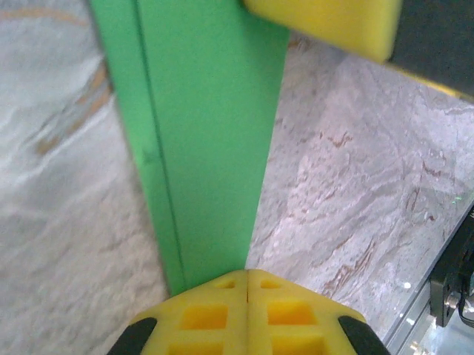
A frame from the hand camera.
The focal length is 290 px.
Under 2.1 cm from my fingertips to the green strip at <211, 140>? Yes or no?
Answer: no
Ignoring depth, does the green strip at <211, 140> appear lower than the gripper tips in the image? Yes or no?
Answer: no
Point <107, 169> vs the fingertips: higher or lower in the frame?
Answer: higher
